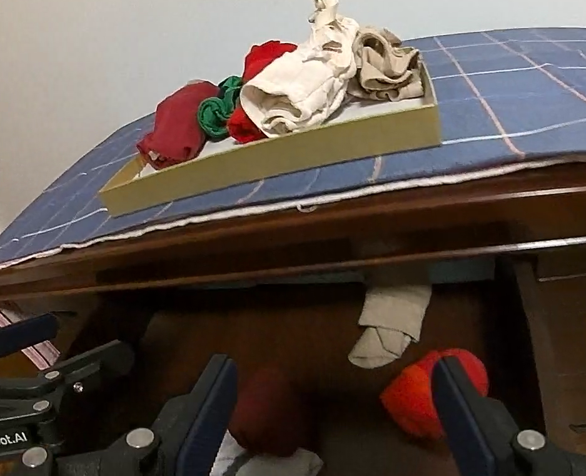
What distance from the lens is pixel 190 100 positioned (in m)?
0.455

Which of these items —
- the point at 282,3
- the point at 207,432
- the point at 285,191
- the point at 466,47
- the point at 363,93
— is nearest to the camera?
the point at 207,432

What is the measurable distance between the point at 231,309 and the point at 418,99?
1.024 feet

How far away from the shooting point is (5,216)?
1.226m

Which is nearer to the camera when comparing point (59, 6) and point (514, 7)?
point (514, 7)

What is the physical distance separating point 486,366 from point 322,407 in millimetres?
144

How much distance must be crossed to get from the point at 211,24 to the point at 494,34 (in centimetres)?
53.2

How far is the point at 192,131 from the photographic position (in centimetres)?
43.2

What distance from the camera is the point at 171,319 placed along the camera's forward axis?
476 millimetres

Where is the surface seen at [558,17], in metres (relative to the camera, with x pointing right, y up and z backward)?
(0.479, 0.427, -0.508)

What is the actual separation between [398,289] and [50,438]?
304mm

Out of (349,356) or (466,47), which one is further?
(466,47)

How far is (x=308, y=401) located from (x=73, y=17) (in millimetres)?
938

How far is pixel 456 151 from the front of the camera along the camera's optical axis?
0.229 metres

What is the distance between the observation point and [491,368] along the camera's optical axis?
0.886 ft

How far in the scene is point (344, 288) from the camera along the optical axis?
0.415 meters

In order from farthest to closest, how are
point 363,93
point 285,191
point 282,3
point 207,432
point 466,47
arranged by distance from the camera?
point 282,3 → point 466,47 → point 363,93 → point 285,191 → point 207,432

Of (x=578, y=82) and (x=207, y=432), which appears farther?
(x=578, y=82)

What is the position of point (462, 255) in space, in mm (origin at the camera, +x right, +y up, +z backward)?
(110, -11, -234)

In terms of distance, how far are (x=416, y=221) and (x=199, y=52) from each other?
26.66 inches

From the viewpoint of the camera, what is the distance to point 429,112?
0.237m

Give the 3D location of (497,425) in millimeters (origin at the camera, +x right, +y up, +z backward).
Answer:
(47, -44, -73)

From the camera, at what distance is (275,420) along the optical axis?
272 millimetres
